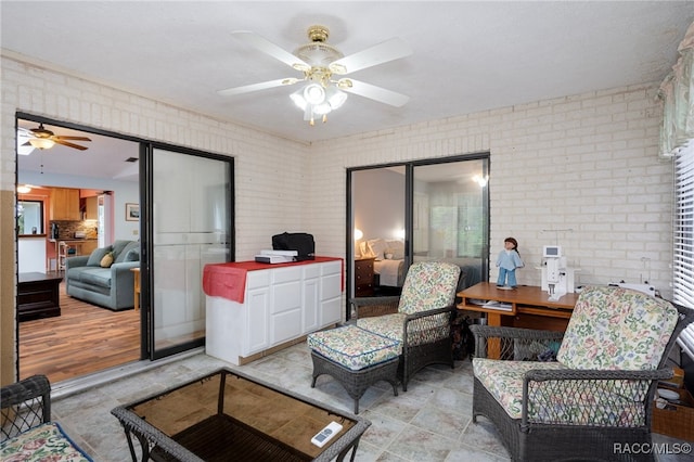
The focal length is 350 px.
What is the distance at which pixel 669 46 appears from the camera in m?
2.27

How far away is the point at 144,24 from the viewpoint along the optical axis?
208cm

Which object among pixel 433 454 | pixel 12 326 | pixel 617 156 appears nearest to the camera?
pixel 433 454

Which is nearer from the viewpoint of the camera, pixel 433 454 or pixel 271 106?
pixel 433 454

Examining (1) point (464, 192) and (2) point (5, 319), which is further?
(1) point (464, 192)

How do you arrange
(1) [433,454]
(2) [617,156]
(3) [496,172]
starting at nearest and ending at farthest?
1. (1) [433,454]
2. (2) [617,156]
3. (3) [496,172]

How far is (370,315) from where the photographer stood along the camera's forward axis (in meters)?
3.46

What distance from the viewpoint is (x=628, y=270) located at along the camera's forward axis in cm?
295

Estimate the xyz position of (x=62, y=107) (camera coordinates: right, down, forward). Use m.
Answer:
(-2.18, -0.94, 2.67)

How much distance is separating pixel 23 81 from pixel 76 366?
243cm

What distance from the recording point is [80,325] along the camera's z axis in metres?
4.51

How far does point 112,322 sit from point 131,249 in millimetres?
1516

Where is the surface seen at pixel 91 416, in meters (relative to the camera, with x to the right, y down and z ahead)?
(-1.76, 1.28, 2.41)

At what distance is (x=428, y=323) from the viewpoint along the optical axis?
116 inches

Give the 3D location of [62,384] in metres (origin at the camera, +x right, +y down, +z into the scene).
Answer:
(-2.28, 1.23, 2.80)

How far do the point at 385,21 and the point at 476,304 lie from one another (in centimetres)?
221

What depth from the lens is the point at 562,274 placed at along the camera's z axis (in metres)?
2.91

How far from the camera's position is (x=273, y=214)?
4.48 metres

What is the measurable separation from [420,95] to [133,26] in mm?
2234

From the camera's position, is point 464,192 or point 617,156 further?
point 464,192

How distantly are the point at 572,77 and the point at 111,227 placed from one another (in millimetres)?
9613

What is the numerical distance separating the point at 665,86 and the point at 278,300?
365 centimetres

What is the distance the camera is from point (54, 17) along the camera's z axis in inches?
79.6
